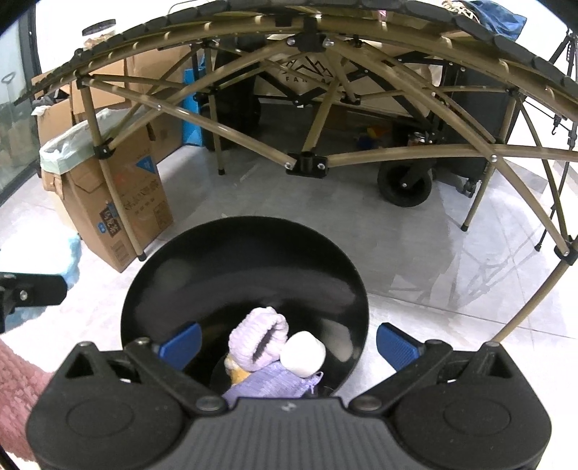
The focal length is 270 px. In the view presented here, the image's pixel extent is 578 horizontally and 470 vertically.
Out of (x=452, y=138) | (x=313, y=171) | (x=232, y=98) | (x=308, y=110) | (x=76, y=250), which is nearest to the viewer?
(x=76, y=250)

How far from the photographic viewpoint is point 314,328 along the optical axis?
0.38 m

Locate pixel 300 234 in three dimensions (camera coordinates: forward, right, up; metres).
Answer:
(0.287, 0.010, 0.028)

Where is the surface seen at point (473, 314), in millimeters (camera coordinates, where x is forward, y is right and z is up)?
(516, 429, -126)

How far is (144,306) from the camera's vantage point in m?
0.24

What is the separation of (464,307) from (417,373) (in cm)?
60.1

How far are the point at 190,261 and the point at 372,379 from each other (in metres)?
0.36

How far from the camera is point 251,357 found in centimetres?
37.3

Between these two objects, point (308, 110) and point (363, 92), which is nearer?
point (363, 92)

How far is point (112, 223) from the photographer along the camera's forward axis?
514 mm

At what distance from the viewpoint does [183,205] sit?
2.540 feet

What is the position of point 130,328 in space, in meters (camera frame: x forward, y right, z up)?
(0.204, -0.144, -0.060)

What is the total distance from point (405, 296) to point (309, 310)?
0.30 m

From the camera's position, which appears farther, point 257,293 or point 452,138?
point 452,138

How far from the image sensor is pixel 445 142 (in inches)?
23.91

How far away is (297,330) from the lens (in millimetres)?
396

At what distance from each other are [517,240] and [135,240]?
1.18m

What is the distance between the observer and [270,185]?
0.83 meters

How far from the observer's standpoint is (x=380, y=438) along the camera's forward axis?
0.143 ft

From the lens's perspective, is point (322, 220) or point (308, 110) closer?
point (322, 220)

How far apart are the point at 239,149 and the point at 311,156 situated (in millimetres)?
836

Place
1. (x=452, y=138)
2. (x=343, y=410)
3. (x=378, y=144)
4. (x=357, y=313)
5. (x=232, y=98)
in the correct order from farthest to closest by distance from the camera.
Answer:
1. (x=378, y=144)
2. (x=232, y=98)
3. (x=452, y=138)
4. (x=357, y=313)
5. (x=343, y=410)

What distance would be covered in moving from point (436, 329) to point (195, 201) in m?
0.74
